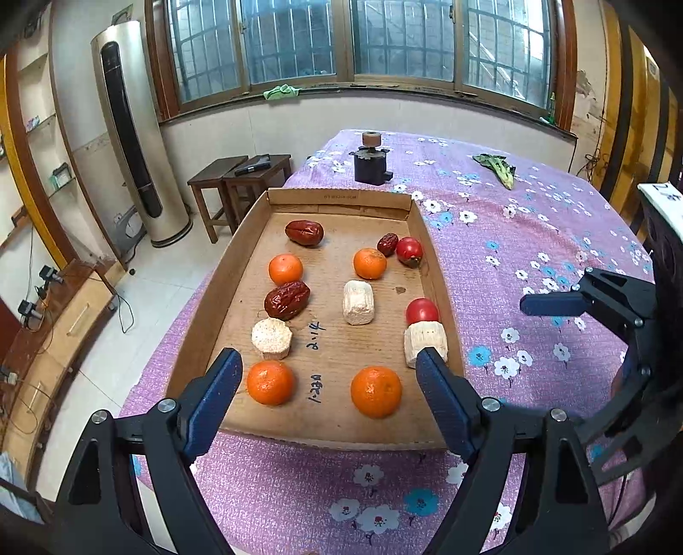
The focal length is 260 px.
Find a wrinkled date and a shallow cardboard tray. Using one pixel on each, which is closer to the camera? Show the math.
Wrinkled date: at (288, 299), depth: about 22.3 cm
Shallow cardboard tray: at (354, 218), depth: about 35.1 cm
Depths: 22.3 < 35.1
Closer: wrinkled date
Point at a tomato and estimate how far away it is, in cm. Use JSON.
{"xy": [421, 309], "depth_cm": 20.9}
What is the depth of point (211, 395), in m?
0.079
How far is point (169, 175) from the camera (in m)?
1.531
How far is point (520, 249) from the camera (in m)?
0.300
